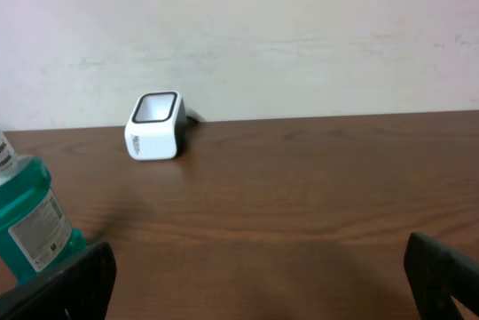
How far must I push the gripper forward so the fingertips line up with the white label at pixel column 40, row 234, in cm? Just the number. 13.5
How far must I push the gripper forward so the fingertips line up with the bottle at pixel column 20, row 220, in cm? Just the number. 12.6
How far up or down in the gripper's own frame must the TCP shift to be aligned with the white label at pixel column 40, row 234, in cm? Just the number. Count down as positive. 10.0
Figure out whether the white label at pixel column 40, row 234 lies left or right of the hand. left
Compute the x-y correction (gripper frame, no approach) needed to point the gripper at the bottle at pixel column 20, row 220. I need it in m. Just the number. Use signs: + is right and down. -0.199, 0.078
